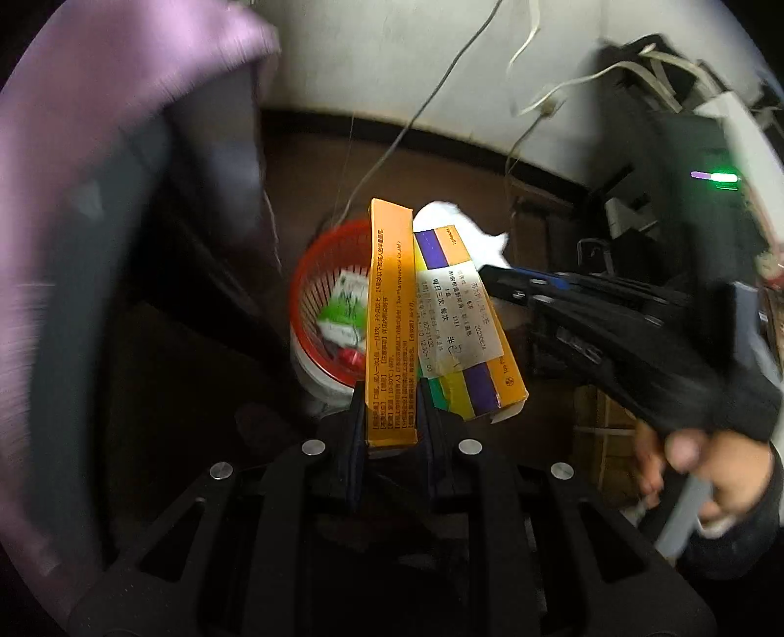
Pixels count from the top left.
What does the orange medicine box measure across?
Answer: Maybe 1.8 centimeters.
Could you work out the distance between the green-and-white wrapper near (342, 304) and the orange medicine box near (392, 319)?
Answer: Around 34.4 centimeters, point to point.
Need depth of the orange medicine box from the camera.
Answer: Its depth is about 11.4 centimeters.
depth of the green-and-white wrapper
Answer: I'd say 44.9 centimeters.
